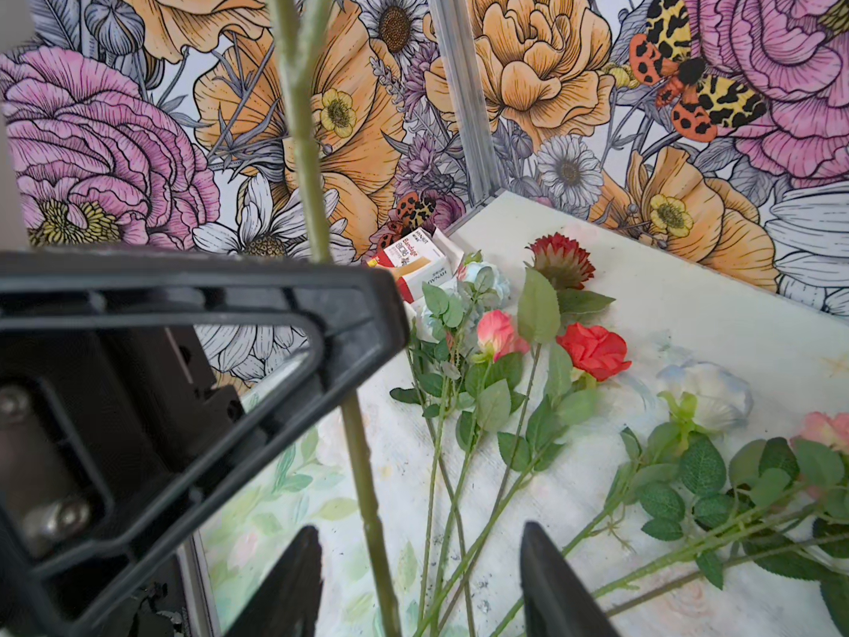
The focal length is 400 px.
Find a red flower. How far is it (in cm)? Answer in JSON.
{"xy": [597, 347], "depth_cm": 44.7}
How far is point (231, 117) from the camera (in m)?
0.512
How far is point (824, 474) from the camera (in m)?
0.313
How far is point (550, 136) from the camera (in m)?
0.625
